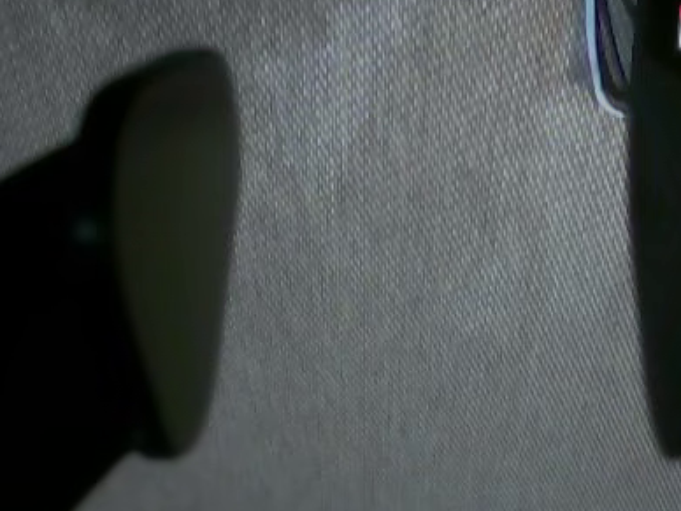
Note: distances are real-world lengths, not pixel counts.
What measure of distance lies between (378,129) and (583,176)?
190 mm

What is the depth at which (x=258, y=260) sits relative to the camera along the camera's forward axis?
0.953m

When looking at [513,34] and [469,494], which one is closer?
[513,34]

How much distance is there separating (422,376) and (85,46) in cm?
48.3

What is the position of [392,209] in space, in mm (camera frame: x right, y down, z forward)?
(50, -43, 892)

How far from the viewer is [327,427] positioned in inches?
43.54

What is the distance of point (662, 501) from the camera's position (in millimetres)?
1122

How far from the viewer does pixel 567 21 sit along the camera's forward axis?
0.744m

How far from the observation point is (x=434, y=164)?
853mm

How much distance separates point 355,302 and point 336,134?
20.3 cm

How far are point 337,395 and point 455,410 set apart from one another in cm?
13.0

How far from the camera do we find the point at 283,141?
2.796ft

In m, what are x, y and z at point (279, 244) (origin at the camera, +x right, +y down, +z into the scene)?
(-0.056, -0.012, 0.937)

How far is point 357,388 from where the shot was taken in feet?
3.470

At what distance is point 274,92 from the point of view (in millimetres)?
819

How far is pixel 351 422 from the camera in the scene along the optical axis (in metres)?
1.097

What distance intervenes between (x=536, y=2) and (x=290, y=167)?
0.271 metres

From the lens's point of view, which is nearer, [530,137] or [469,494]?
[530,137]

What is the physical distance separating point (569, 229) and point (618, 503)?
1.389 ft

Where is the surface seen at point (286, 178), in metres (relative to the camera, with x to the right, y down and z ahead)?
(-0.047, -0.072, 0.883)
